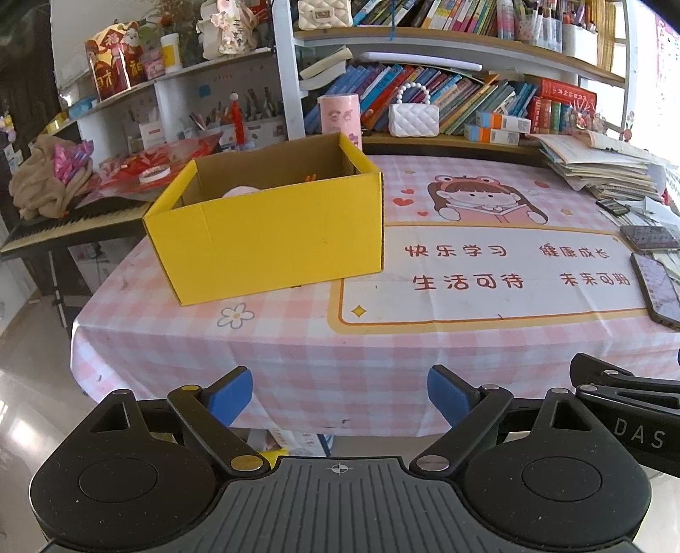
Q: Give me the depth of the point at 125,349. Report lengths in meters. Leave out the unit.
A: 0.337
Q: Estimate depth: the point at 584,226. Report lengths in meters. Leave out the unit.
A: 0.434
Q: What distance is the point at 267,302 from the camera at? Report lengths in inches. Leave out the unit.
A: 13.2
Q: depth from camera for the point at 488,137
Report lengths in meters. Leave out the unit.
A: 0.688
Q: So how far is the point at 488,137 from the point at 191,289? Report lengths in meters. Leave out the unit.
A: 0.769
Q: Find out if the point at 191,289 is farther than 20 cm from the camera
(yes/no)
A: yes
